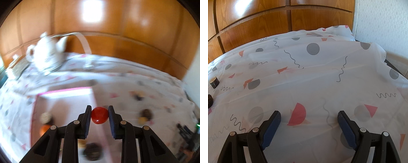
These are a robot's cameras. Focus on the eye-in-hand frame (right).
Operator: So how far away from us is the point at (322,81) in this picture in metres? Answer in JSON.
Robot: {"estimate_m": 0.161}
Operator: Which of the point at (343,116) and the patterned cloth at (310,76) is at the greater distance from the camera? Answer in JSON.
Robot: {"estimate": "patterned cloth at (310,76)"}
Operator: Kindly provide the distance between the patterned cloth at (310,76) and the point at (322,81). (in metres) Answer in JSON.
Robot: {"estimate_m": 0.026}
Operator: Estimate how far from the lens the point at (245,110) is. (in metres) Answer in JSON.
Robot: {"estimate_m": 0.118}
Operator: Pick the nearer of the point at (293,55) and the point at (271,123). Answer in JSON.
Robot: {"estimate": "point at (271,123)"}
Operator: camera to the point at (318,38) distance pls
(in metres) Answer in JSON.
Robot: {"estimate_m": 0.299}
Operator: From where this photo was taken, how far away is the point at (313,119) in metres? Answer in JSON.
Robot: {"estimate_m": 0.110}
